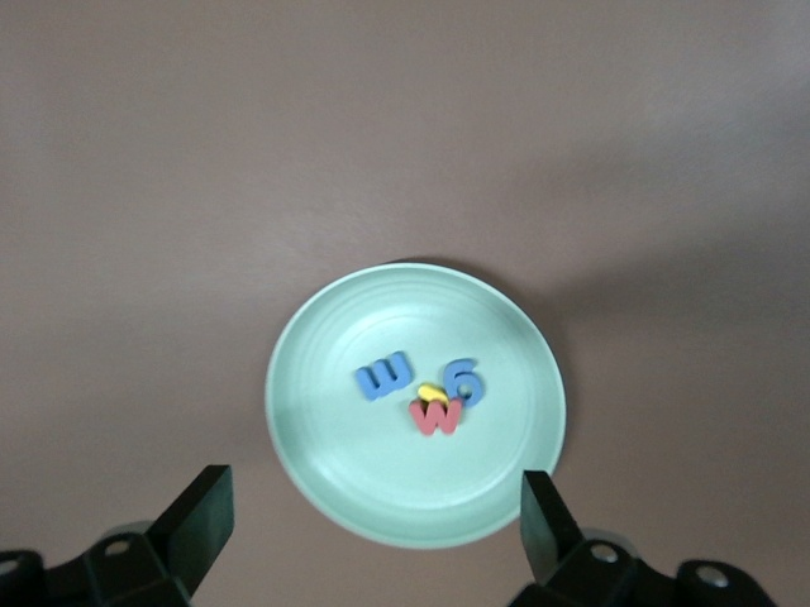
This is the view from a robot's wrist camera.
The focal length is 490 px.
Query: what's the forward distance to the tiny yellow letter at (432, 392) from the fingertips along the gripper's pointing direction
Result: The tiny yellow letter at (432, 392) is 6.7 inches ahead.
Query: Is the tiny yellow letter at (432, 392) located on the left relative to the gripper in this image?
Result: no
